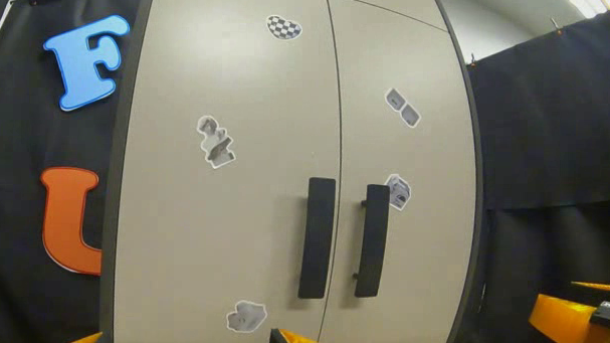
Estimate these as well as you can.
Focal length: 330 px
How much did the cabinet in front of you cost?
I can't tell what the cabinet cost just from looking at it.

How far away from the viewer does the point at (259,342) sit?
31 cm

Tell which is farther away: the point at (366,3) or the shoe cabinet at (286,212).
The point at (366,3)

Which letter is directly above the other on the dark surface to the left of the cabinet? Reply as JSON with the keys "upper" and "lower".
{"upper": "blue letter F", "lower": "orange letter U"}

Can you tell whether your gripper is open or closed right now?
Only bits of orange show at the edges of the view, so I can't tell for sure whether my gripper is open or closed.

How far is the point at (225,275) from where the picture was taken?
31 cm

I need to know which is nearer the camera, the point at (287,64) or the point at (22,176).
The point at (287,64)

